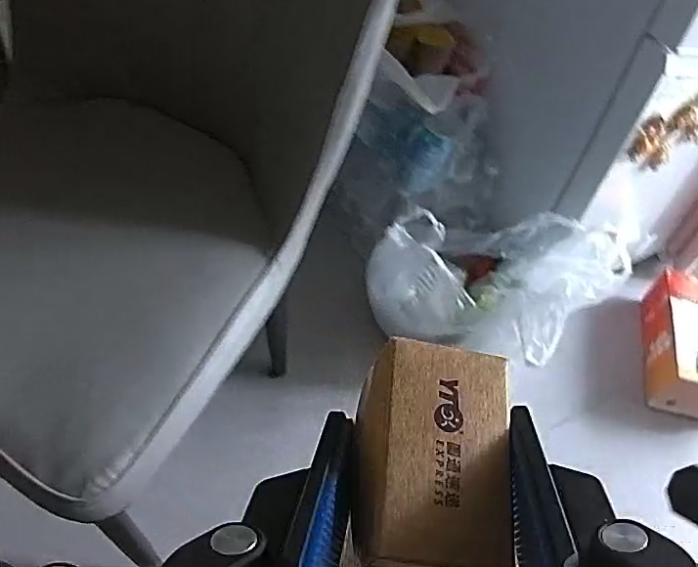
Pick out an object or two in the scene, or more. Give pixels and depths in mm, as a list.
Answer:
- cardboard box (432, 466): 101 mm

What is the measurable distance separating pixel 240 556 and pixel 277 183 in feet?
1.64

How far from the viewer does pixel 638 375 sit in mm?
1060

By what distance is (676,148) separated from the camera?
866mm

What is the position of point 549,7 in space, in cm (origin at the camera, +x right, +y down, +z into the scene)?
(30.5, -43.5, 83.3)

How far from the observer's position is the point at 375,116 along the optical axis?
37.39 inches

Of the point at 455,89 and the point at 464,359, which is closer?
the point at 464,359

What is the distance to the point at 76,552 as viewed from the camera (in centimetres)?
73.5

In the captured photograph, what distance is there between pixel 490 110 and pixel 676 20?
428mm

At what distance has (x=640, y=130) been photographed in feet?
2.56

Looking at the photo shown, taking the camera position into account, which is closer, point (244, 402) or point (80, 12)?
point (80, 12)

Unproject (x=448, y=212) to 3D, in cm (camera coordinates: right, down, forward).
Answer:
(16.6, -11.9, 99.7)

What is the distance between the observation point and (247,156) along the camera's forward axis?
59.7 cm

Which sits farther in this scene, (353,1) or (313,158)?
(313,158)

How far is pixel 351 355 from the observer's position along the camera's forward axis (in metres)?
1.00

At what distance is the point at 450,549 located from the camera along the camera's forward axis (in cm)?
9.3

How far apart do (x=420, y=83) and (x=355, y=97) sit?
0.47m

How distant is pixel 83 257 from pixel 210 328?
0.466ft
